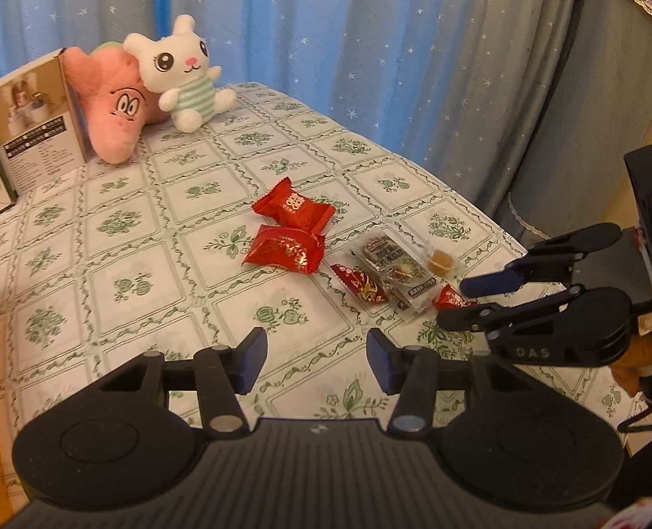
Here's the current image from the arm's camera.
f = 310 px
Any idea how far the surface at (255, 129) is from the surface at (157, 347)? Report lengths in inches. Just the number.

13.6

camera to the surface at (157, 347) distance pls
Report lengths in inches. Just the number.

7.9

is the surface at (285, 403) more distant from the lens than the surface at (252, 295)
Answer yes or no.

no

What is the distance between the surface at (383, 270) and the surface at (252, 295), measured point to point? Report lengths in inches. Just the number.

4.1

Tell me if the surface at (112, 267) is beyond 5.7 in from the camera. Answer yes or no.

yes

